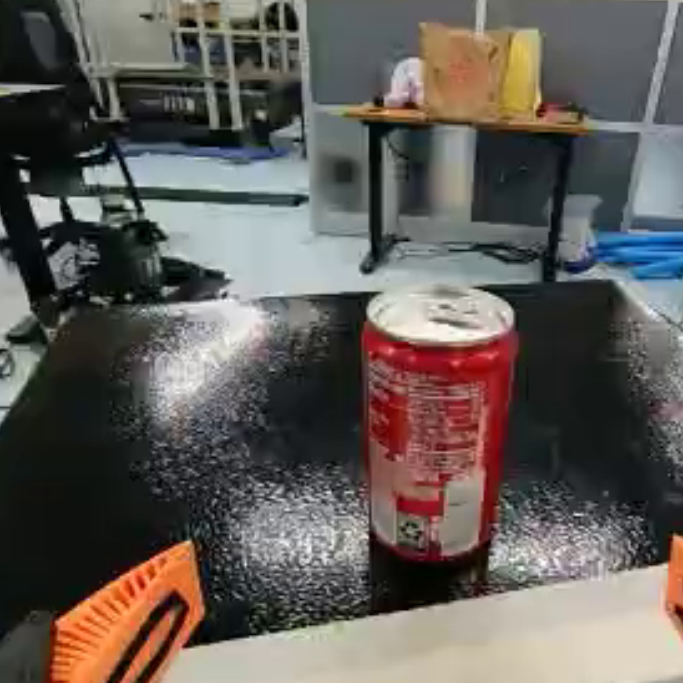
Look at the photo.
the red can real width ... 5 centimeters.
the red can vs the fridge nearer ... The red can.
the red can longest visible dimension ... 11 centimeters.
